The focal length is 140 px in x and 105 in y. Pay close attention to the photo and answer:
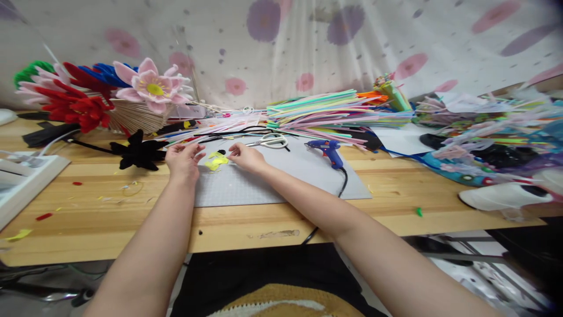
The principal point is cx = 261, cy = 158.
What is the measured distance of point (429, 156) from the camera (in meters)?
0.446

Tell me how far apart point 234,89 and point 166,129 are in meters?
0.305

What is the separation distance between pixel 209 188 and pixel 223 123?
0.307 meters

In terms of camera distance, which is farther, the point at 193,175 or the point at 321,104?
the point at 321,104

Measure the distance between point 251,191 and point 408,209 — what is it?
373 mm

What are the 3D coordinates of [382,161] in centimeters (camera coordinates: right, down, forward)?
(38.2, 1.4, 44.2)

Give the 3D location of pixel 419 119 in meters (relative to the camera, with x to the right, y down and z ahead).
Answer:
(0.658, -0.214, 0.582)

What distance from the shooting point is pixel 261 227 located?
0.908 ft

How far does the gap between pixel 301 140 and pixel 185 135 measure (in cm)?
37.9

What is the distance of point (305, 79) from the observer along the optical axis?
50.6 centimetres

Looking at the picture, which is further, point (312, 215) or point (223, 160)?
point (223, 160)

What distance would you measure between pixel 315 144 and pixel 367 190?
20.3 cm

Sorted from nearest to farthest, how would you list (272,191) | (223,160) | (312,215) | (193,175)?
(312,215) → (193,175) → (272,191) → (223,160)

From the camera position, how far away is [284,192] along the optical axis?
27.1cm

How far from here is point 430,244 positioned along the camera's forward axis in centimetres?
89.7

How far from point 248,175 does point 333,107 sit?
1.321 feet

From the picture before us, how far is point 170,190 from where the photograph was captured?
249 millimetres

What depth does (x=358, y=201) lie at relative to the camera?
0.334 meters

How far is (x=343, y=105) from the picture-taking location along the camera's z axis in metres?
0.459

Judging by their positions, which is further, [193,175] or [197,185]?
[197,185]

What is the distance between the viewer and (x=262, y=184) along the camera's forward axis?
34.5cm

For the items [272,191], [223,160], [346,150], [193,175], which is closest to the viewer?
[193,175]

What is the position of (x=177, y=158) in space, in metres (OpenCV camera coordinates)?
(-0.162, 0.000, 0.271)
